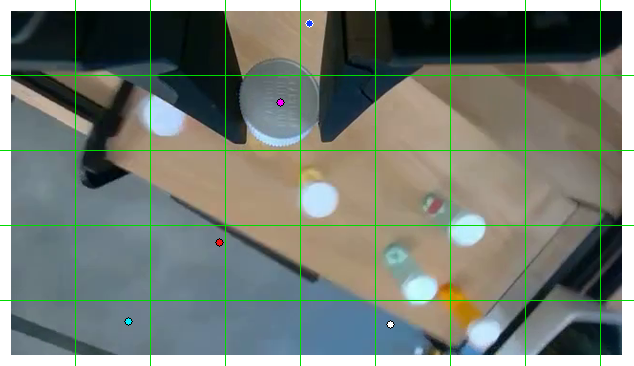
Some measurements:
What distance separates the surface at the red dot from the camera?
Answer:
It's 133.3cm away.
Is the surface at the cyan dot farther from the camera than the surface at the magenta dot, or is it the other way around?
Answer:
I think the surface at the cyan dot.
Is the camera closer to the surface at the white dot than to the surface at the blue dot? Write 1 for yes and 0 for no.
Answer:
0
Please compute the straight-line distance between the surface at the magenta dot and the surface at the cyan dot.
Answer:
Somewhere around 166.1cm.
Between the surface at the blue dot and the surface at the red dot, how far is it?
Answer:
Around 121.9cm.
